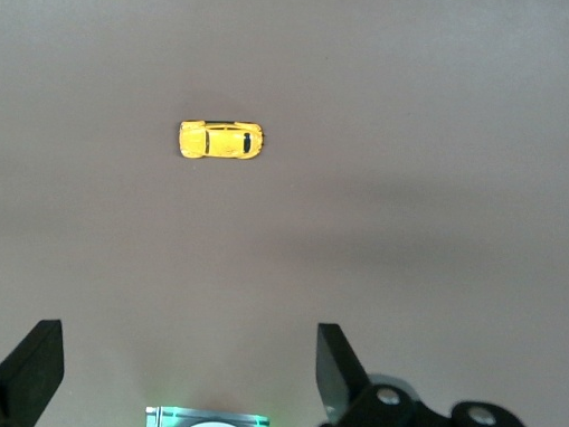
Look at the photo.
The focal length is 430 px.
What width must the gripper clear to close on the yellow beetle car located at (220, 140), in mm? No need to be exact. 45
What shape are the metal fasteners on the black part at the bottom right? They are round.
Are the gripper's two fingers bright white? No, they're black.
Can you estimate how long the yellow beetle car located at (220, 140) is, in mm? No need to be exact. 106
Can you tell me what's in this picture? A small yellow toy car sits on a plain grey surface, with black gripper fingers and part of a teal-edged object at the bottom of the view.
